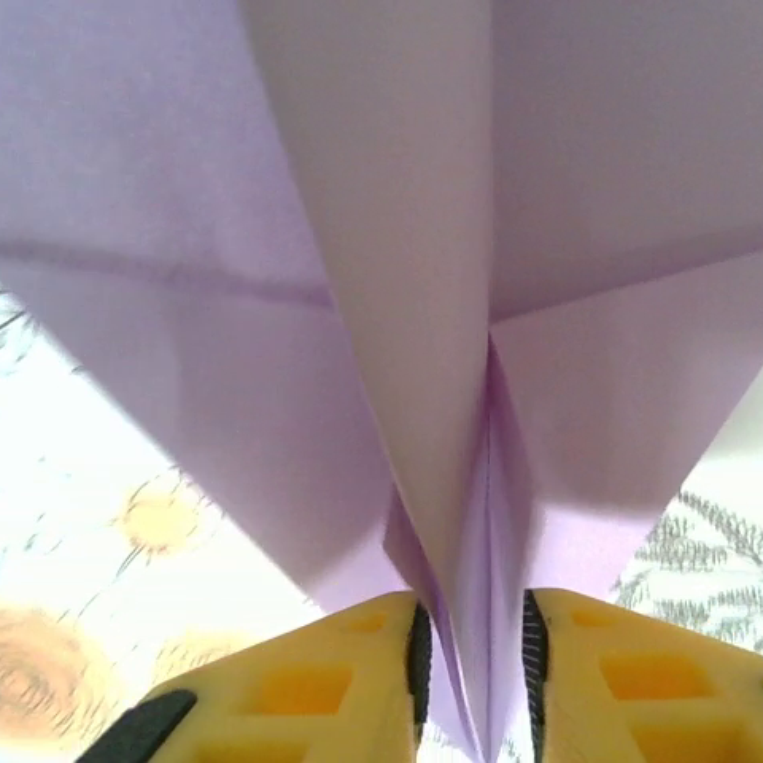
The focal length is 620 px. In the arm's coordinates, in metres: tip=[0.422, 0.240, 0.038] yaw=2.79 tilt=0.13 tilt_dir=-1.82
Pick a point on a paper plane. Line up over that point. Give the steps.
Paper plane: pixel (434, 239)
Where the gripper would land: (478, 572)
Offset right in the picture ≈ -0.006 m
Offset up in the picture ≈ 0.054 m
Picture right, in the arm's axes = (cos(yaw), sin(yaw)) = (cos(2.79), sin(2.79)) = (-0.939, 0.344)
Picture up, in the arm's axes = (-sin(yaw), cos(yaw)) = (-0.344, -0.939)
Move = offset right × picture right + offset up × picture up = -0.006 × (-0.939, 0.344) + 0.054 × (-0.344, -0.939) = (-0.013, -0.053) m
Goal = tip + move = (0.422, 0.240) + (-0.013, -0.053) = (0.409, 0.187) m
Distance to move = √((-0.013)² + (-0.053)²) = 0.055 m
Lined up already (within 0.02 m)? 0.055 ≥ 0.02, so no
